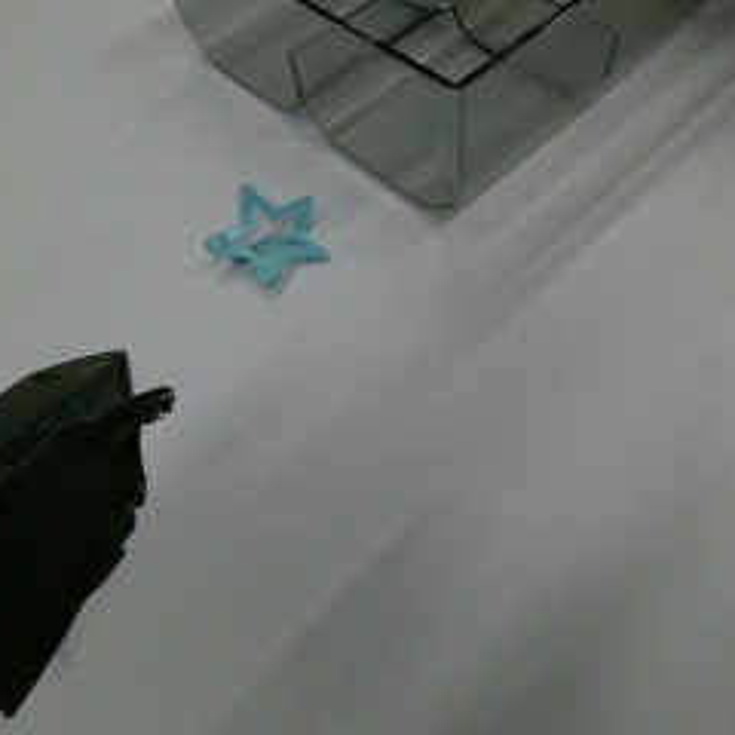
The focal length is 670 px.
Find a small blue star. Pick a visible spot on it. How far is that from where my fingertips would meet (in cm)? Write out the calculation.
Where the fingertips would meet: at (473, 412), depth ≈ 11.4 cm
Small blue star: at (261, 252), depth ≈ 17.4 cm
Forward = object depth - fingertip depth = 17.4 - 11.4 = 6.0 cm
Right of the fingertips ≈ -5.0 cm
Down from the fingertips ≈ -3.8 cm
Total distance = √(forward² + right² + down²) = √(6.0² + (-5.0)² + (-3.8)²) = 8.7 cm
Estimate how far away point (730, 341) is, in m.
0.154
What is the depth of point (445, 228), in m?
0.177
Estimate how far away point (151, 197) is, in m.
0.189
